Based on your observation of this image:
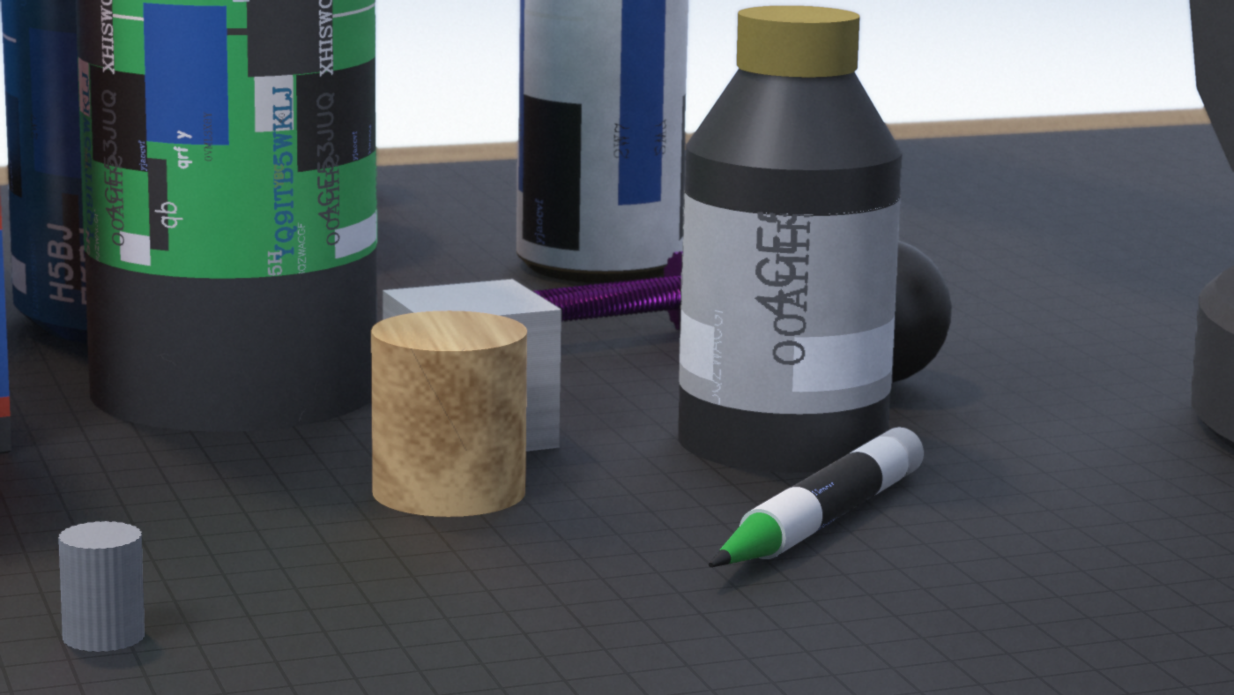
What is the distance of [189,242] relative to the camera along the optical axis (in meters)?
0.659

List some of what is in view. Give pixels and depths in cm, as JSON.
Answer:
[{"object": "cap", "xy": [101, 586], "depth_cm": 52.7}, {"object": "marker", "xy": [822, 497], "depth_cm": 60.2}]

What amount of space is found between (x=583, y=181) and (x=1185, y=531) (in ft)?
0.869

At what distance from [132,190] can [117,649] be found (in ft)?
0.541

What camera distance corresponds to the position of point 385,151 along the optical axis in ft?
17.957

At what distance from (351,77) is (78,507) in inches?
5.17

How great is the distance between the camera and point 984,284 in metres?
0.837

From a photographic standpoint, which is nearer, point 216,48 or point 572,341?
point 216,48

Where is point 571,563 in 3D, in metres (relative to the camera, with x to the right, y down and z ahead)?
(-0.010, 0.047, 0.585)

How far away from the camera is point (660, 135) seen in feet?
2.689

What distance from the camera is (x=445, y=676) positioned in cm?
52.1

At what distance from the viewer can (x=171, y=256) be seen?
0.661 metres

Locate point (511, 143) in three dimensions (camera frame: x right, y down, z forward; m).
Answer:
(-0.221, -0.428, 5.581)

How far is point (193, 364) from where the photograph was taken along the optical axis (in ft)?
2.191

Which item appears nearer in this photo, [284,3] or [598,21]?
[284,3]

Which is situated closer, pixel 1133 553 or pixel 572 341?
pixel 1133 553

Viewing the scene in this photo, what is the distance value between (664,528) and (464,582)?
5.7 centimetres

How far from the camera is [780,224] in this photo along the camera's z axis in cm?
63.3
